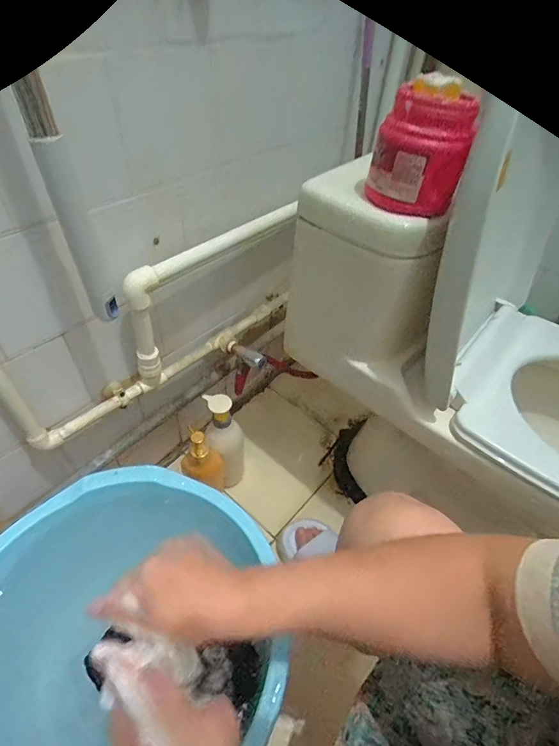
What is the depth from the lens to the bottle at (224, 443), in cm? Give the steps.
Edges: (206, 394), (236, 485)
True size parallel to the image plane ~ 19.2 cm
Apparent size = sqrt((236 - 206)**2 + (485 - 394)**2) = 96 px
Focal length ~ 390 px
Depth = focal length * true size / apparent size = 390 * 19.2 / 96 = 78.0 cm
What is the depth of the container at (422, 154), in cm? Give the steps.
Edges: (449, 75), (400, 215)
True size parallel to the image plane ~ 15.9 cm
Apparent size = sqrt((449 - 400)**2 + (215 - 75)**2) = 148 px
Depth = focal length * true size / apparent size = 390 * 15.9 / 148 = 41.9 cm
